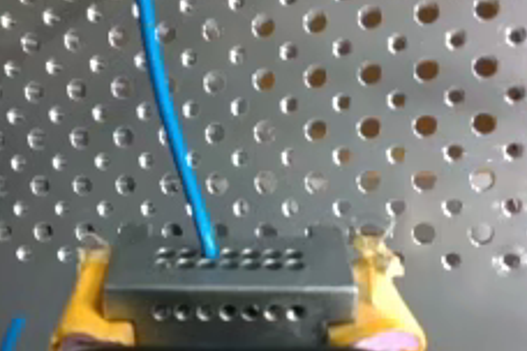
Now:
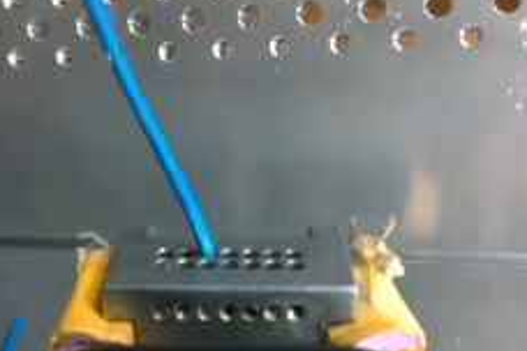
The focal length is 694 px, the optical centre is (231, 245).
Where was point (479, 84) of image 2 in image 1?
[460, 298]
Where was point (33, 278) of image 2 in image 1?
out of view
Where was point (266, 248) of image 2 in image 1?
on the gripper
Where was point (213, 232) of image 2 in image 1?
out of view
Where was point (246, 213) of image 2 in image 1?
out of view
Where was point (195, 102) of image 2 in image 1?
hidden
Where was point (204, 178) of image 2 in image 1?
out of view
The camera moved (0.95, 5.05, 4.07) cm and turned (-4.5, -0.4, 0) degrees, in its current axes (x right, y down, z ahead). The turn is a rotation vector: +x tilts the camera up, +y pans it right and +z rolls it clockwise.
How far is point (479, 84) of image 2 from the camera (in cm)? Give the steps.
Same point in image 1: (460, 298)
Lens distortion: small
Corrected for the turn = (460, 298) rotated by (4.5, 0.4, 0) degrees = (465, 243)
Disparity in y = 243 - 84 = 159 px
Pixels from centre = 243 - 245 = -2 px
Depth = (focal length * move down - pixels from centre * move ahead) / disparity = (694 * 5.05 - (-2) * 4.07) / 159 = (3504.7 - (-8.14)) / 159 = 3512.84 / 159 = 22.1 cm
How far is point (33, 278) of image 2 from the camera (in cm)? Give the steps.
Same point in image 1: out of view, so can't triangulate
Estimated depth ~ 27.9 cm
